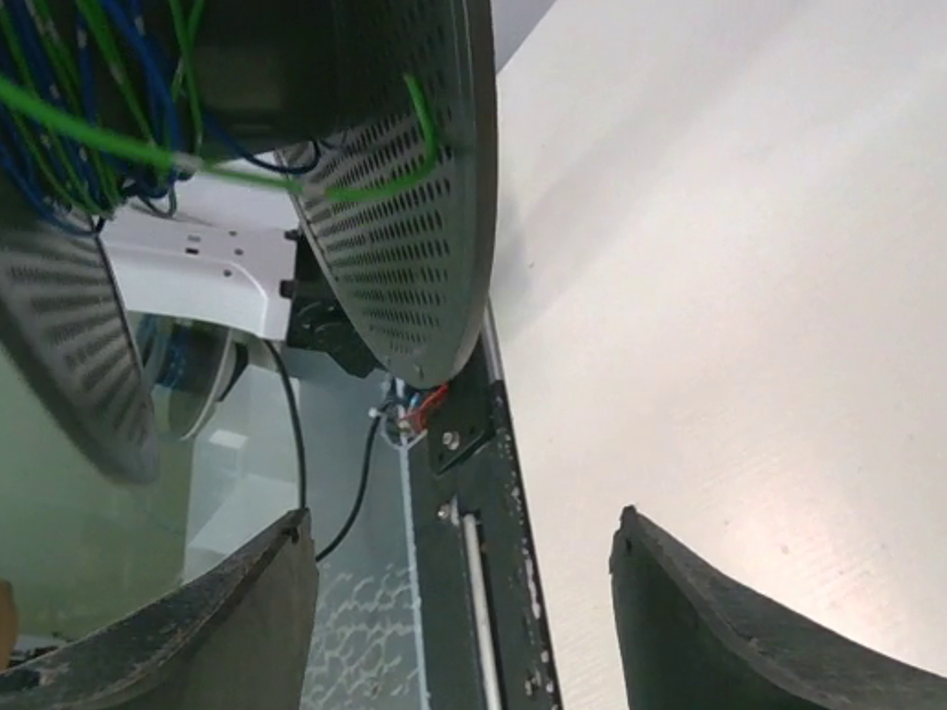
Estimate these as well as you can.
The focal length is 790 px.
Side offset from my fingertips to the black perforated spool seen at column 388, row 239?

It's 0.016 meters left.

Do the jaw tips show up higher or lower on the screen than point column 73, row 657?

In the picture, the jaw tips appear higher than point column 73, row 657.

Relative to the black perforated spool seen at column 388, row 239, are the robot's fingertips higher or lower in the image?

The robot's fingertips are lower in the image.

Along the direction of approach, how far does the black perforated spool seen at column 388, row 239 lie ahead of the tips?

0.056 meters forward.

